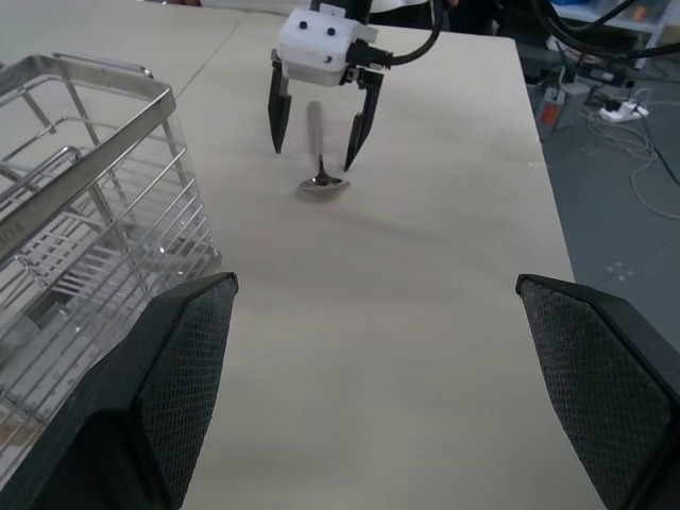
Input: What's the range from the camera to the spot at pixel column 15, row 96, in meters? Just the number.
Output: 0.220
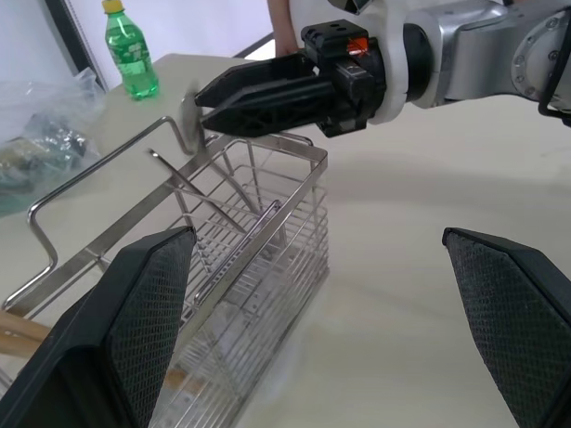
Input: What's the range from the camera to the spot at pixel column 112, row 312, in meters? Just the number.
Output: 0.061
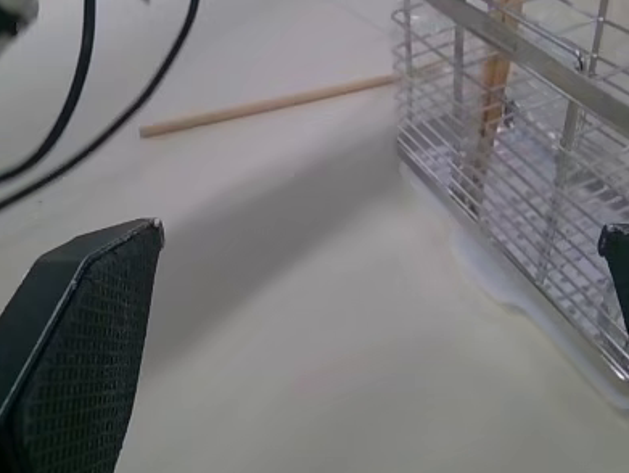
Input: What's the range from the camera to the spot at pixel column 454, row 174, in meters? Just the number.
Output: 0.380
